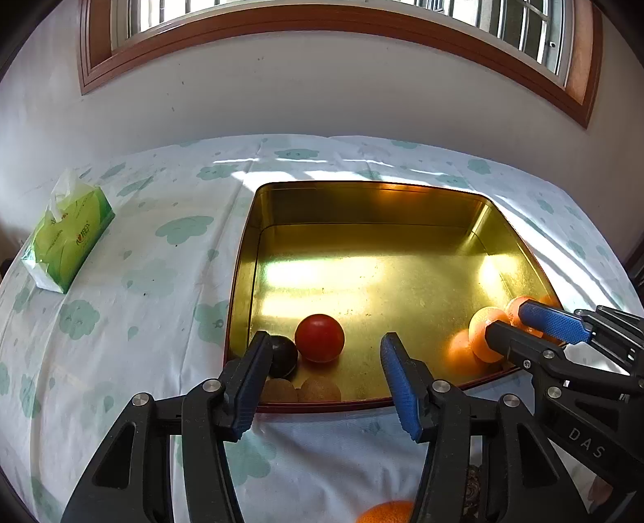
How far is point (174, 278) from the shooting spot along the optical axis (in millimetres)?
194

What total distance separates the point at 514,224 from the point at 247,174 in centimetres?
38.0

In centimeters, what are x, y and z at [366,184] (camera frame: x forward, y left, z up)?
(21.6, -3.9, 6.9)

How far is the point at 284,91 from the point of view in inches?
18.06

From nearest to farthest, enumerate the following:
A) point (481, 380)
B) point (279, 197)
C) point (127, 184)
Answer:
point (481, 380) < point (279, 197) < point (127, 184)

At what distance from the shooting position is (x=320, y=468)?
0.107 m

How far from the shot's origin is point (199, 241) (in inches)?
8.91

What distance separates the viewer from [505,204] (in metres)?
0.316

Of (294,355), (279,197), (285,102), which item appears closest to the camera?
(294,355)

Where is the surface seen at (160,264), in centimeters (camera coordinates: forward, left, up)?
(20.4, 15.4, -0.2)

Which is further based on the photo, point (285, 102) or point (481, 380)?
point (285, 102)

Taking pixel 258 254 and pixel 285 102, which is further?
pixel 285 102

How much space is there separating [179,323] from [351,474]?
157mm

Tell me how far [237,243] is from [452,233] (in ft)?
0.732

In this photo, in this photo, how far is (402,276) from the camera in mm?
206

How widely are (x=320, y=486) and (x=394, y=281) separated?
163 millimetres

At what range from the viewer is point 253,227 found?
18.7cm

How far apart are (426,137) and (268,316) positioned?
0.568 meters

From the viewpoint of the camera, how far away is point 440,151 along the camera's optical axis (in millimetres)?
416

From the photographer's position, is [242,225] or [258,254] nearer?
[258,254]

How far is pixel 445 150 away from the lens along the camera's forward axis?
0.419 meters

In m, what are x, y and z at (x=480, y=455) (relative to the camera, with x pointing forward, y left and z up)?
(0.104, -0.105, -0.127)

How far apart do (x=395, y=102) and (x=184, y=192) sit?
0.472 meters
